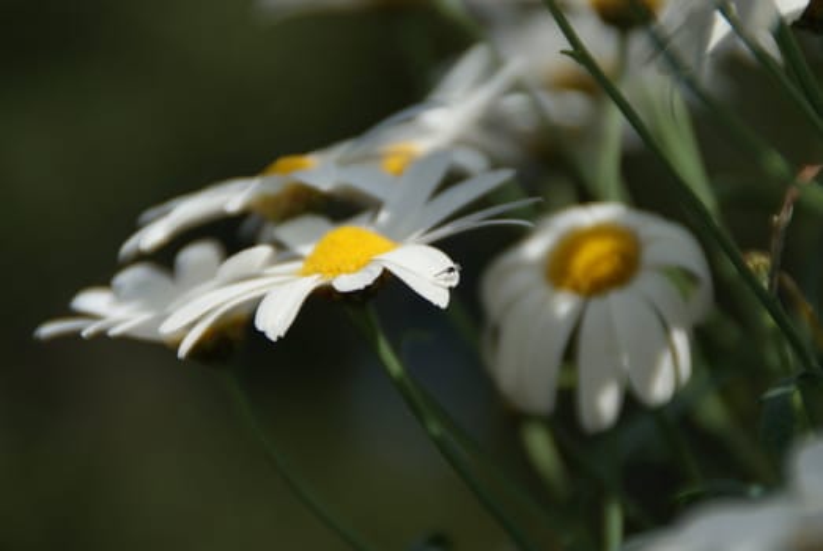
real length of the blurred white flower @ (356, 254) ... 1.7 inches
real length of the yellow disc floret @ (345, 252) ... 0.4 inches
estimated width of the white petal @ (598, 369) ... 0.2 inches
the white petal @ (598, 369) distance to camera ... 10.4 inches
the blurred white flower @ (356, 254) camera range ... 10.0 inches
